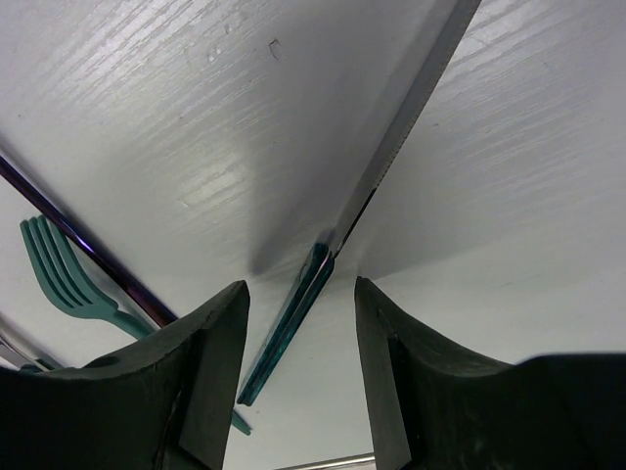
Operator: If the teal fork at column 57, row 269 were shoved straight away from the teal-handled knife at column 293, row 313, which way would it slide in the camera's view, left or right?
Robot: left
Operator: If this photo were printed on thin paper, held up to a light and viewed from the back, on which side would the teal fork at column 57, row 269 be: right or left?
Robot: right
